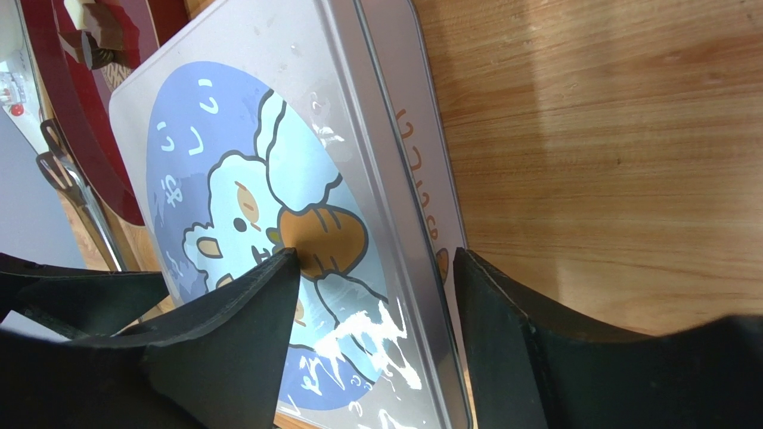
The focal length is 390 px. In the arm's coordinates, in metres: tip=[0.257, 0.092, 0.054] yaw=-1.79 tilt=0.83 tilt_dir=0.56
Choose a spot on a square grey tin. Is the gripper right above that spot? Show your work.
Square grey tin: pixel (274, 161)
Where the gripper would land: (374, 257)
Error right in the image: about -0.030 m
Error up in the image: about 0.037 m
Image right, in the arm's axes = (cos(yaw), sin(yaw)) = (cos(-1.79), sin(-1.79)) = (-0.217, -0.976)
Image up, in the arm's axes = (-sin(yaw), cos(yaw)) = (0.976, -0.217)
Move = error right * image right + error up * image up = -0.030 * (-0.217, -0.976) + 0.037 * (0.976, -0.217) = (0.043, 0.021) m
Goal = tip + move = (0.257, 0.092) + (0.043, 0.021) = (0.300, 0.113) m
Distance to move = sqrt(0.043^2 + 0.021^2) = 0.048 m
Lined up (within 0.02 m)? 0.048 >= 0.02, so no
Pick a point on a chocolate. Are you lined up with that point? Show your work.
Chocolate: pixel (102, 24)
Where the gripper would land: (374, 257)
Error right in the image: about -0.299 m
Error up in the image: about 0.114 m
Image right, in the arm's axes = (cos(yaw), sin(yaw)) = (cos(-1.79), sin(-1.79)) = (-0.217, -0.976)
Image up, in the arm's axes = (-sin(yaw), cos(yaw)) = (0.976, -0.217)
Move = error right * image right + error up * image up = -0.299 * (-0.217, -0.976) + 0.114 * (0.976, -0.217) = (0.176, 0.267) m
Goal = tip + move = (0.257, 0.092) + (0.176, 0.267) = (0.433, 0.359) m
Distance to move = sqrt(0.176^2 + 0.267^2) = 0.320 m
Lined up (within 0.02 m)? 0.320 >= 0.02, so no
